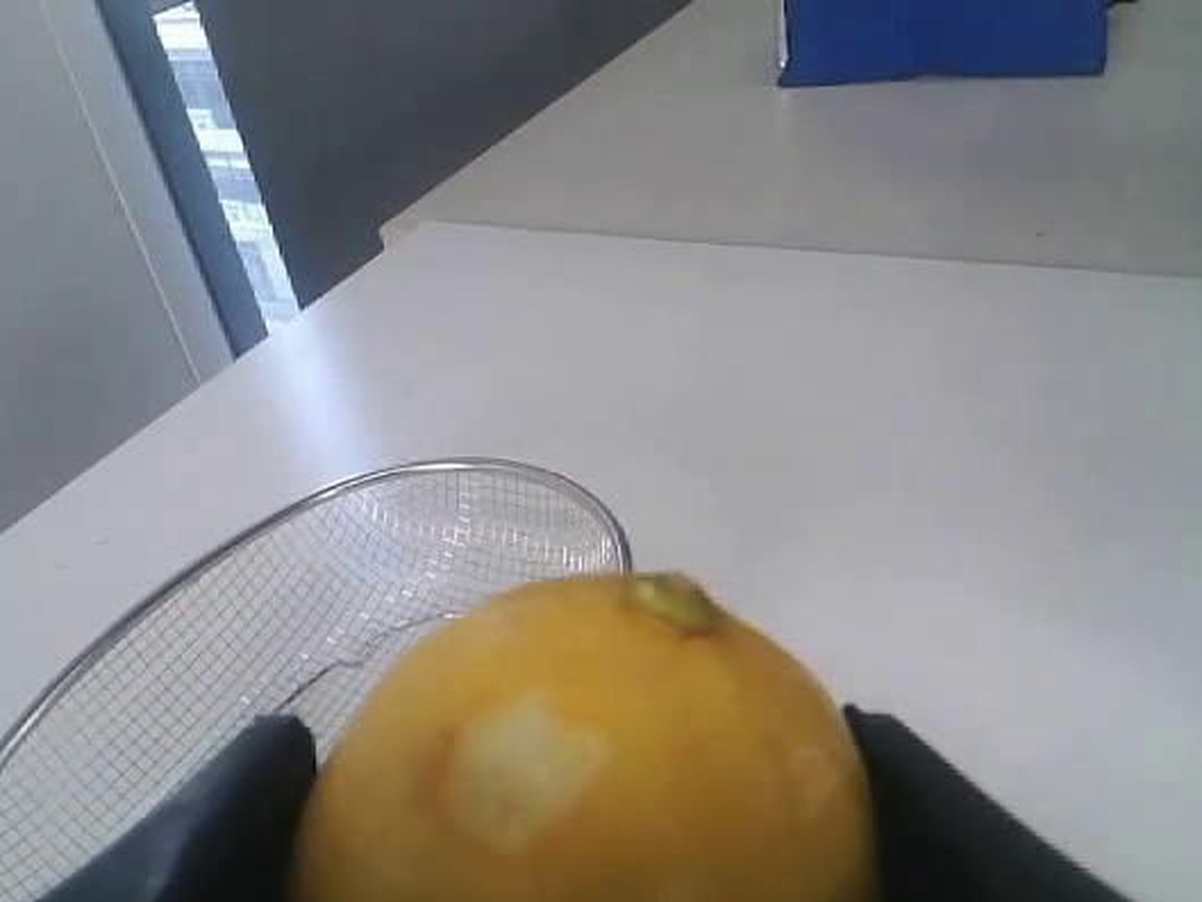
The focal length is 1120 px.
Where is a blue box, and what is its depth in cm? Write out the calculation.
Pixel: (939, 35)
Edge pixels: (778, 44), (1107, 44)
Size in the image = 1107 - 778 = 329 px
True size ~ 26.6 cm
Depth = focal length * true size / size in the image = 1120 * 26.6 / 329 = 90.6 cm
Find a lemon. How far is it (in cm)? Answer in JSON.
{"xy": [587, 841], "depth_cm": 8.4}
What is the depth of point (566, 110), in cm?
113.6
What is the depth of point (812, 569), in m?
0.510
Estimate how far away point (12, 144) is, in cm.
98.0
